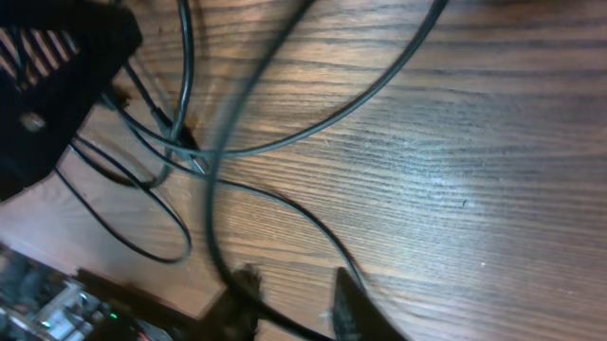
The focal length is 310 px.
Tell me if the spot at [297, 262] is farther away than the spot at [411, 152]. Write 1 for yes and 0 for no.
1

closest to cam between the spot at [445, 52] and the spot at [52, 211]? Answer in a sentence.
Of the spot at [445, 52] and the spot at [52, 211], the one in front from the camera's view is the spot at [445, 52].

Is distance camera to the spot at [94, 25] smaller than 5 cm? Write 1 for yes and 0 for no.
0

Measure the spot at [297, 262] to the spot at [411, 152], straight line. Give it in cm. Answer in a sentence.
The distance of the spot at [297, 262] from the spot at [411, 152] is about 12.7 cm.

How far into the scene is the spot at [406, 68], counting from the camera, in cm? Answer in a sentence.
The estimated depth of the spot at [406, 68] from the camera is 11.5 cm.

What's the camera's distance to the spot at [564, 134], in cm? Answer in a sentence.
The camera sees the spot at [564, 134] at a depth of 10.5 cm.

How long would a straight line from the spot at [406, 68] to the spot at [52, 211] be, in cm? Answer in a sentence.
The spot at [52, 211] lies at a distance from the spot at [406, 68] of about 48.8 cm.

